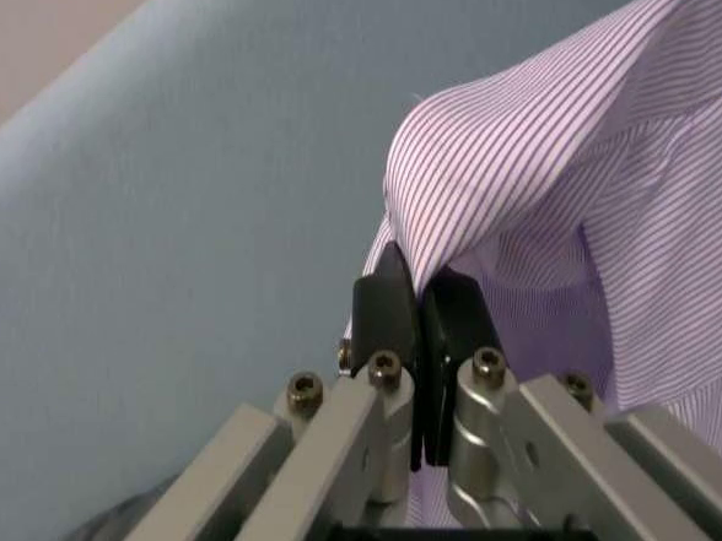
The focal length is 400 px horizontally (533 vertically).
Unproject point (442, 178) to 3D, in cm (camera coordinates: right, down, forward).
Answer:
(2.4, -2.1, 11.8)

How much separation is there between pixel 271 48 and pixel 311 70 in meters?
0.036

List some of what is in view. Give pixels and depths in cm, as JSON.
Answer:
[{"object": "shirt", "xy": [569, 135], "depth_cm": 11.3}]

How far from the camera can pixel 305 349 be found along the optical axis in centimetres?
49.8

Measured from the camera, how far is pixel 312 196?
1.357 ft

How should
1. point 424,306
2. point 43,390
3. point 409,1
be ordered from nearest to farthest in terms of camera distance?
point 424,306
point 409,1
point 43,390

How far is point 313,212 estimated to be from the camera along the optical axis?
0.422m

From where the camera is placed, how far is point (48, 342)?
0.450m

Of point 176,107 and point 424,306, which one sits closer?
point 424,306

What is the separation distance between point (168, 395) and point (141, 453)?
0.319 feet

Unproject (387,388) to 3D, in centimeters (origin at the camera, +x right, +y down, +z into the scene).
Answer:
(0.6, 2.1, 9.3)

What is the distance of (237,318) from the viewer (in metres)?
0.470

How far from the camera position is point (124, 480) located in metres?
0.569

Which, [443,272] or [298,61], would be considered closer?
[443,272]

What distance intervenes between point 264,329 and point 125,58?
25.1 centimetres

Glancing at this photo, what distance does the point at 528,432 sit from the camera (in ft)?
0.260

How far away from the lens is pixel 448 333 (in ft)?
0.338

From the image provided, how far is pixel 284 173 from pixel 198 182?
0.278 feet
